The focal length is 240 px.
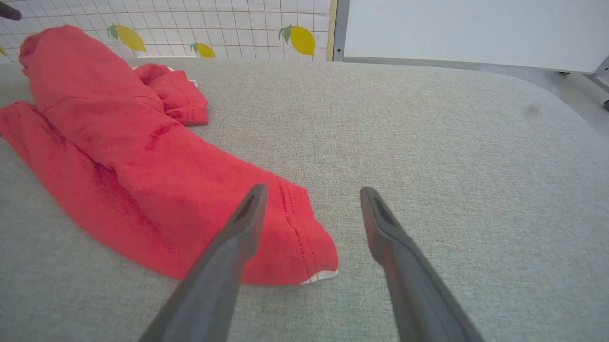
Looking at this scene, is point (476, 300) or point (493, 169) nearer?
point (476, 300)

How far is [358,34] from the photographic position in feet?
2.93

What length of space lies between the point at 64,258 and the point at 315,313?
0.16 m

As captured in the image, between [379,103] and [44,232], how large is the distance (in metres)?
0.30

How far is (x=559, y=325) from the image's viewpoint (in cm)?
12.1

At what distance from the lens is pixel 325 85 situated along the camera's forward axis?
0.905ft

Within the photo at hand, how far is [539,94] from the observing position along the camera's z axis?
28.8cm

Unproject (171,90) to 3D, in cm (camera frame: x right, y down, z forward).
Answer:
(-12.7, -7.7, 22.2)

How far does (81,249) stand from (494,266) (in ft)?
0.85

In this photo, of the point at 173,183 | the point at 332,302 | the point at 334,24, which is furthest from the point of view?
the point at 334,24

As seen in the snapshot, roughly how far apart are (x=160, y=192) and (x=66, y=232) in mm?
75

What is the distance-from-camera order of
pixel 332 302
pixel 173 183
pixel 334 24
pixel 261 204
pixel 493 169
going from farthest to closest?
pixel 334 24 > pixel 493 169 > pixel 173 183 > pixel 332 302 > pixel 261 204

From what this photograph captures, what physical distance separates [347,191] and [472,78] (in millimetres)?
276

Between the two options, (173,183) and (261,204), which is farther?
(173,183)

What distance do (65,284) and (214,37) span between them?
817 mm

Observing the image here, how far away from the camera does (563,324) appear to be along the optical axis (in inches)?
4.79

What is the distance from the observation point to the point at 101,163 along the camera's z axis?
0.535 feet

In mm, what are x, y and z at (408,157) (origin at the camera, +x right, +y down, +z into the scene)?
(86, -11, 196)

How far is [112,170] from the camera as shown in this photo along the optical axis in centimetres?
16.8

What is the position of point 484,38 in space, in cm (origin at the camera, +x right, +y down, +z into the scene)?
(68.6, -50.7, 87.3)

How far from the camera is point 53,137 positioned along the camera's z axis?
17.2 centimetres

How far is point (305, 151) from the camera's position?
0.653 feet
